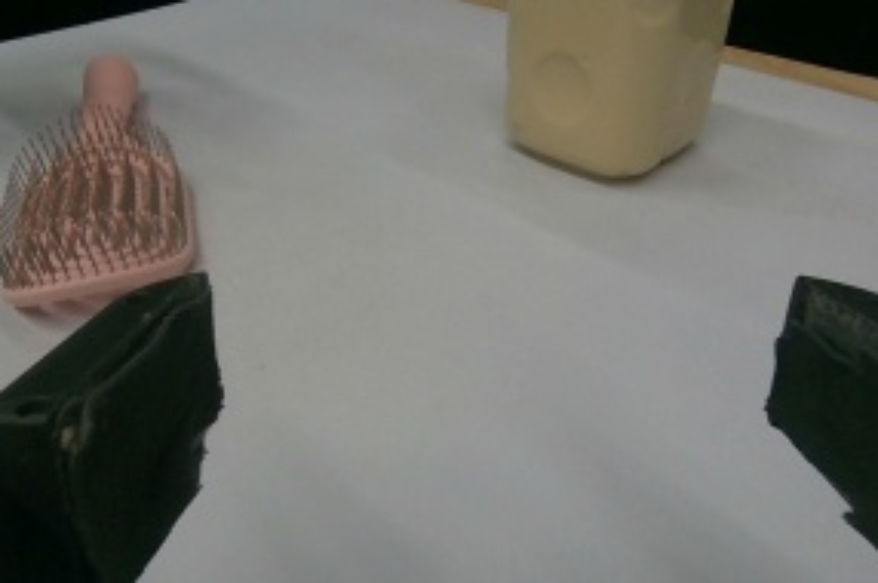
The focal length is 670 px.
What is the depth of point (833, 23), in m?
1.583
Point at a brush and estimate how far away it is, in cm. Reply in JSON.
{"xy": [90, 204], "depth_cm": 28.6}
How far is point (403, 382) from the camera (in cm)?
21.7
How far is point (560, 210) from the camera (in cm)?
29.8
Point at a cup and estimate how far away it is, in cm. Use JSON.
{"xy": [618, 35], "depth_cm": 27.0}
